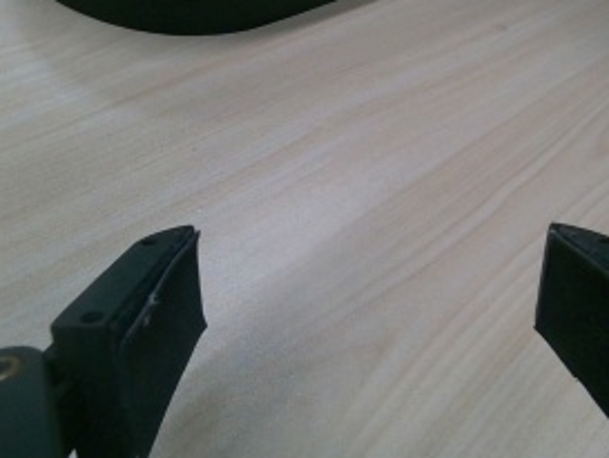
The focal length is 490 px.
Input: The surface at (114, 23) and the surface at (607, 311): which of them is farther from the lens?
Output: surface at (114, 23)
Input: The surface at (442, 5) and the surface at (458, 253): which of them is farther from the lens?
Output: surface at (442, 5)
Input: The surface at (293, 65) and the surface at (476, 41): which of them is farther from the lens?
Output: surface at (476, 41)
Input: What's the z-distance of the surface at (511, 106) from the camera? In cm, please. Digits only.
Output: 21.5
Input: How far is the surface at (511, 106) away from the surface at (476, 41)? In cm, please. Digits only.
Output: 4.1
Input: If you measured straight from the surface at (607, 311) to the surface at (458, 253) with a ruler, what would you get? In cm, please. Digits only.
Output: 9.6
